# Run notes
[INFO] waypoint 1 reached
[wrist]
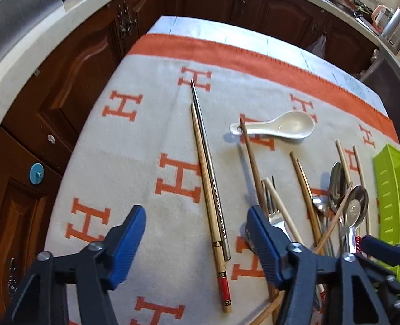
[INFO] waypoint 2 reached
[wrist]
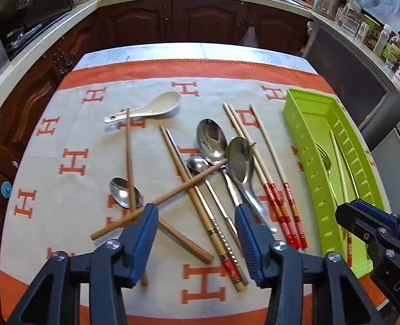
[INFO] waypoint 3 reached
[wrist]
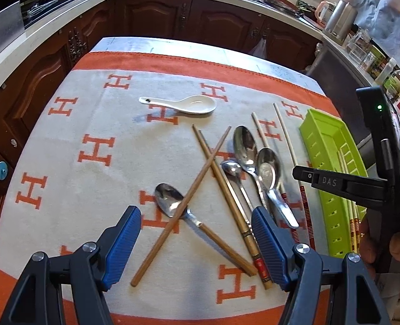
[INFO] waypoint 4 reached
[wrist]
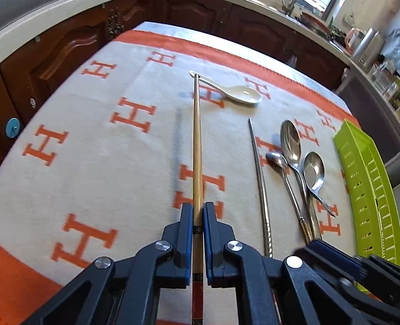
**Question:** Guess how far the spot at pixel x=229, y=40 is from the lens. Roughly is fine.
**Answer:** 0.81 m, roughly.

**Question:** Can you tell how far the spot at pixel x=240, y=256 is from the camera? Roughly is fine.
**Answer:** 0.07 m from the camera.

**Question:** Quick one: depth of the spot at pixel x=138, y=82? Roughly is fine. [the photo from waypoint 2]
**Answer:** It's 0.33 m away.

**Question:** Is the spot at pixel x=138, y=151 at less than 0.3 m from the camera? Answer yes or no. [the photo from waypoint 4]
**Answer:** yes

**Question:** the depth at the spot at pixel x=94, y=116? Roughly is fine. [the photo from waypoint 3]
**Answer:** Maybe 0.25 m.

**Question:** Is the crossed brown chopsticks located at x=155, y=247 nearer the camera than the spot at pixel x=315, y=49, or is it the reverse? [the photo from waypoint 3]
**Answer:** The crossed brown chopsticks located at x=155, y=247 sits closer.

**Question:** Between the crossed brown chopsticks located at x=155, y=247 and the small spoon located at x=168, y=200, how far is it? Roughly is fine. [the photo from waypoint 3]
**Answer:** The distance is about 0.05 m.

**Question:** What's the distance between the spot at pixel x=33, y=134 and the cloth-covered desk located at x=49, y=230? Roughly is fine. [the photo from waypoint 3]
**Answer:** Looks like 0.16 m.

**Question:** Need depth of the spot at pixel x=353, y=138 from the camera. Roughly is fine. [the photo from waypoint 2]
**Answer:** About 0.25 m from the camera.

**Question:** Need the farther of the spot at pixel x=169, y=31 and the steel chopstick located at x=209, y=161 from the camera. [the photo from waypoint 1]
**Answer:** The more distant is the spot at pixel x=169, y=31.

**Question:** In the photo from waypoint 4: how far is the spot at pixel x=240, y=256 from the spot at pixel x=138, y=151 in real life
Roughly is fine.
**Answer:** It comes to 0.14 m.

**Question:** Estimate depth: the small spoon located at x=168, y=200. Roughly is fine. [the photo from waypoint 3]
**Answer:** It's 0.21 m away.

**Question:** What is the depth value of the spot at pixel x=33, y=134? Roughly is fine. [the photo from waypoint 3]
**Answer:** Roughly 0.21 m from the viewpoint.

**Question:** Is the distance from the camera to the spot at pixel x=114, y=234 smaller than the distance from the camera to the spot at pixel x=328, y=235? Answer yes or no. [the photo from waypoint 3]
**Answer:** yes

